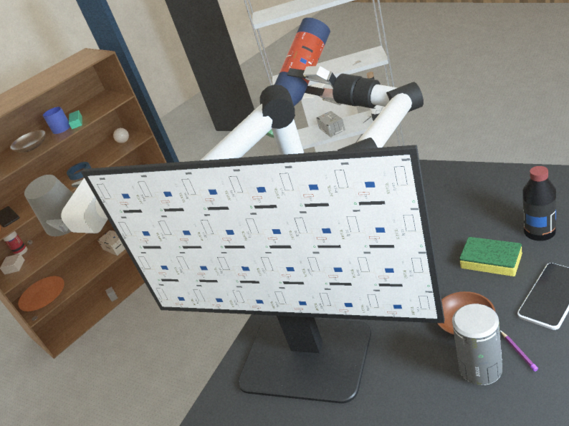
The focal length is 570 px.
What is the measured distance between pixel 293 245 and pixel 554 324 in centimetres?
45.8

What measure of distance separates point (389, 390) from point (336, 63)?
1.895m

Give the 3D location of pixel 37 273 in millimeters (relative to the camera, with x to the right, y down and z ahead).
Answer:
(-1110, 274, 2580)

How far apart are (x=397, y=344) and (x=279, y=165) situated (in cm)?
43.2

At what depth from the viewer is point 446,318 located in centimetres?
101.2

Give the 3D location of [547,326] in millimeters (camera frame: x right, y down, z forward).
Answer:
(432, 186, 944)

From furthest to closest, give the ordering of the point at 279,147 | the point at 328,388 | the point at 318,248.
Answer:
the point at 279,147 → the point at 328,388 → the point at 318,248

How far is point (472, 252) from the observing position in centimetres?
109.1

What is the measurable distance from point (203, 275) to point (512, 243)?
581 millimetres

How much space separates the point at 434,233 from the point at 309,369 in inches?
16.03

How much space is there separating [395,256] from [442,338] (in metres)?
0.267

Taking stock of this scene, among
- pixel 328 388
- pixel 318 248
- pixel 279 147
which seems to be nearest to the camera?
pixel 318 248

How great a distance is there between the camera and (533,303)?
38.71 inches

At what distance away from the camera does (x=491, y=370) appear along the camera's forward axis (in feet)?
2.866

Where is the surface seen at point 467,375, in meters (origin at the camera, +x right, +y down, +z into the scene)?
(0.286, 0.254, 0.896)

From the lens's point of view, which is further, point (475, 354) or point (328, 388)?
point (328, 388)

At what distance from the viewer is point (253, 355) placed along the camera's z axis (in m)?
1.060

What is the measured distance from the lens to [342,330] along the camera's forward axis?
3.442 feet

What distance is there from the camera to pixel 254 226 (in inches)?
33.41

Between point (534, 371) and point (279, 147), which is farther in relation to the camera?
point (279, 147)

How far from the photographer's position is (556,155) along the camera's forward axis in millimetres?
2635

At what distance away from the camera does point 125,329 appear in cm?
249.4
